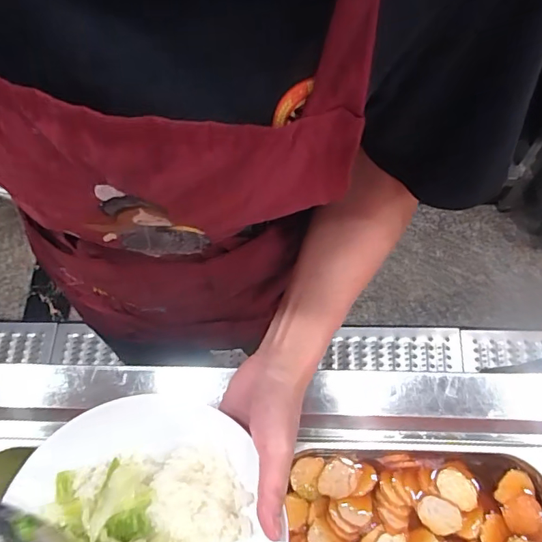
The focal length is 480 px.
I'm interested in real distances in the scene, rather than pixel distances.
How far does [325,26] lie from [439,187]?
182mm

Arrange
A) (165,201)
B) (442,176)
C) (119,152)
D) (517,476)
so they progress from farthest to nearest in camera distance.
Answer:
1. (517,476)
2. (442,176)
3. (165,201)
4. (119,152)

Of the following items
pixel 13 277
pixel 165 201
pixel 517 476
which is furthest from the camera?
pixel 13 277

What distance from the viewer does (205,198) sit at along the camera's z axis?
23.8 centimetres

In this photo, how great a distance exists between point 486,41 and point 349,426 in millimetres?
404

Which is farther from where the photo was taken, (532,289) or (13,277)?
(13,277)

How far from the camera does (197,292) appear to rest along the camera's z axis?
43.6 centimetres

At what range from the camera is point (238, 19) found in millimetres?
190

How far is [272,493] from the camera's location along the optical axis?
31.7 cm

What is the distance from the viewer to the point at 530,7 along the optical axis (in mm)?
217

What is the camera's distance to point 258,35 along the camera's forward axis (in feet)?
0.634

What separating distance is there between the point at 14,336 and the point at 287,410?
1336 mm

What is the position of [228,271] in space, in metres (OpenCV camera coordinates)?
(-0.036, 0.002, 0.426)

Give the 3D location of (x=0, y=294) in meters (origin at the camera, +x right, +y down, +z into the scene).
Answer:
(-0.813, 0.079, 1.506)

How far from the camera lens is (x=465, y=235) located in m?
1.411

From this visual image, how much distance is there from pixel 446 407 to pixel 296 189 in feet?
1.164

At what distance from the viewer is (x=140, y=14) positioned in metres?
0.188

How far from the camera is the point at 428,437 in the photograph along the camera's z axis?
0.503m

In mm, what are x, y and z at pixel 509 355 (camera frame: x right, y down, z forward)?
(659, 235, 1267)

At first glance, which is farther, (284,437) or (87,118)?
(284,437)

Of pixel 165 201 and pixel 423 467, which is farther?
pixel 423 467

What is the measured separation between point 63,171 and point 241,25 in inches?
4.11

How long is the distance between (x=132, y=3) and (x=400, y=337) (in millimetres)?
1220
